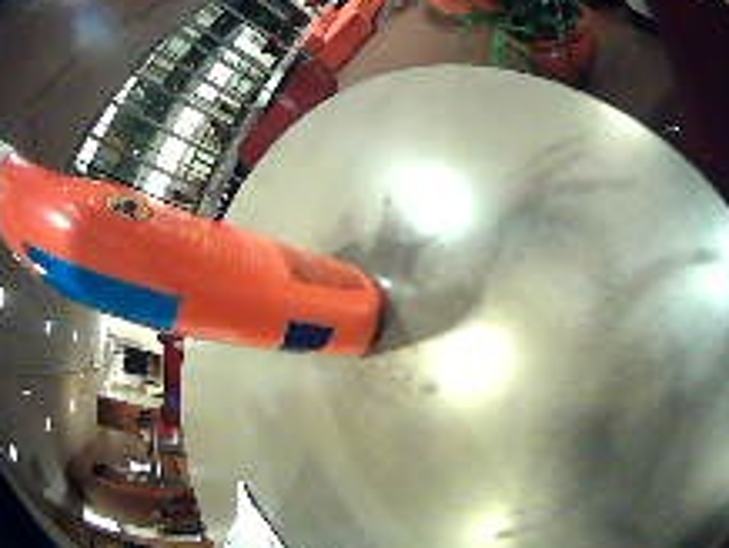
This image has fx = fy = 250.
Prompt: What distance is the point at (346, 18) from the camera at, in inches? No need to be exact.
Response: The camera is 96in from the point at (346, 18).

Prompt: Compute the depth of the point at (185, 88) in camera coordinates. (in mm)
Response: I'd say 3283mm.

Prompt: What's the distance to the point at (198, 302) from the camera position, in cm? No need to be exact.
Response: Roughly 8cm.

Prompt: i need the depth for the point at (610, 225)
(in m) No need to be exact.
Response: That's 0.07m.

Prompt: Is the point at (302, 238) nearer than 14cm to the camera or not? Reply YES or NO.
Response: NO

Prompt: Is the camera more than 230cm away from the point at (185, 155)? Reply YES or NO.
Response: YES

